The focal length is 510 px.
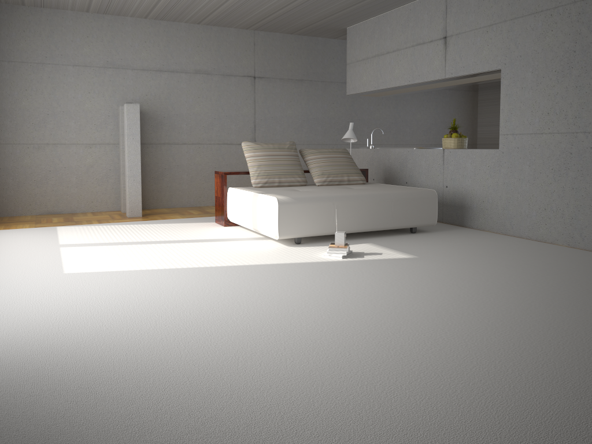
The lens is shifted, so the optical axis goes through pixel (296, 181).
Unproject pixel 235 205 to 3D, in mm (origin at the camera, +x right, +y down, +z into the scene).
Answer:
(-759, 304, 6362)

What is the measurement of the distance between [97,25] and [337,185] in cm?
461

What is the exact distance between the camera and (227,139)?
913cm

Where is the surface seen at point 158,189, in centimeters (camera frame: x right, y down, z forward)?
(-233, 15, 864)

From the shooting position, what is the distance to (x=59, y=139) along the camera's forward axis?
312 inches

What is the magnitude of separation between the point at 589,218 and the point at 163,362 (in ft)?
14.7

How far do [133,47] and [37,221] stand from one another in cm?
312

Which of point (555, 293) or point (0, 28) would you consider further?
point (0, 28)

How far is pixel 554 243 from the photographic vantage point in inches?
216

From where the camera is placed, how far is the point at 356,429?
1.88 m

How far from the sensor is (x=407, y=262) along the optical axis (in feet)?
15.1

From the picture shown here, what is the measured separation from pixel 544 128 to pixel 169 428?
16.6 feet

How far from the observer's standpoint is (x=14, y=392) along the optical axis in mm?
2170

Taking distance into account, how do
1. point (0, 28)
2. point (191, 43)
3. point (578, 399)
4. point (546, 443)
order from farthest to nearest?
point (191, 43) > point (0, 28) > point (578, 399) > point (546, 443)

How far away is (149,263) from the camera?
459 centimetres

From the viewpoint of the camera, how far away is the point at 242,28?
9.05 m

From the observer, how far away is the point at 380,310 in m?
3.25

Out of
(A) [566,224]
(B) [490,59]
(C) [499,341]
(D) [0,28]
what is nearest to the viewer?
(C) [499,341]

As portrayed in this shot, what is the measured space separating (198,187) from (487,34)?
5.22 metres

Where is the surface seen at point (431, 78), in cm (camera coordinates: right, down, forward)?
(189, -143, 713)

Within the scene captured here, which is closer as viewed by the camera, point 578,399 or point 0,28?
point 578,399

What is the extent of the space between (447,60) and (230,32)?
13.2 ft

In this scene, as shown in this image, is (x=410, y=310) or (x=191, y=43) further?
(x=191, y=43)
